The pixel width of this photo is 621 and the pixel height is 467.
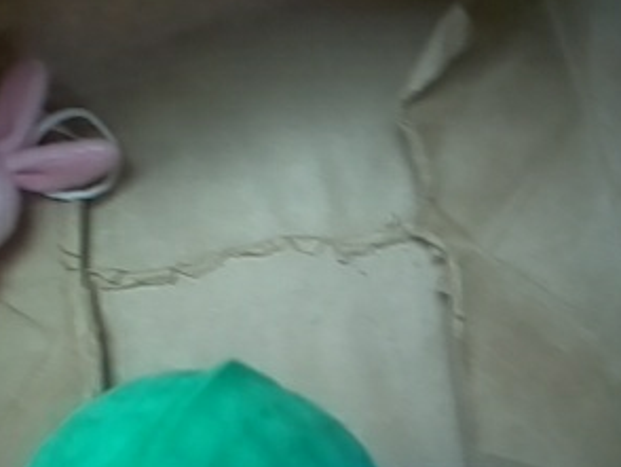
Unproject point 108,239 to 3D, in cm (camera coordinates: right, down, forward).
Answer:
(-6.3, 0.1, 21.9)

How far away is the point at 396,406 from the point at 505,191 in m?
0.07

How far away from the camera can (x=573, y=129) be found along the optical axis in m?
0.23

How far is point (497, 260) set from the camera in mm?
220

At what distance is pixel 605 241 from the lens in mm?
222

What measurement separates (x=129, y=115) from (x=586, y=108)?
13.9 centimetres

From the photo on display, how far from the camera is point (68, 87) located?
223 mm

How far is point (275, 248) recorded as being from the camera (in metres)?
0.22

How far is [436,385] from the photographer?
21.5 centimetres

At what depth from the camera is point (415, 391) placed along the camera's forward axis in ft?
0.70

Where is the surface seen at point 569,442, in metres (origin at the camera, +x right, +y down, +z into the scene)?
(0.074, 0.059, 0.206)

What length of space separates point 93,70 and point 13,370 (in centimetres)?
10.1

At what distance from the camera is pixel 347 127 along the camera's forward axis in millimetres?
229

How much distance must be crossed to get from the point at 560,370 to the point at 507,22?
10.4 centimetres

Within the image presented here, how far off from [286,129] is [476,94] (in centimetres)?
5.7

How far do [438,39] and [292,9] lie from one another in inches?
1.93

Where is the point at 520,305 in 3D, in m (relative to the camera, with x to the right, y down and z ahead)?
(0.062, 0.021, 0.216)

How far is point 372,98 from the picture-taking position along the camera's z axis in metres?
0.23
